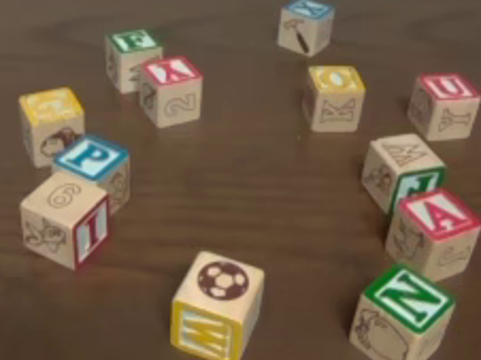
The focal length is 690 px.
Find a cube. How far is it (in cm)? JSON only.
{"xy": [218, 299], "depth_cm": 27.6}
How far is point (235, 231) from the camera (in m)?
0.354
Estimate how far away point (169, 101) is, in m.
0.417
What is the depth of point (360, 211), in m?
0.370
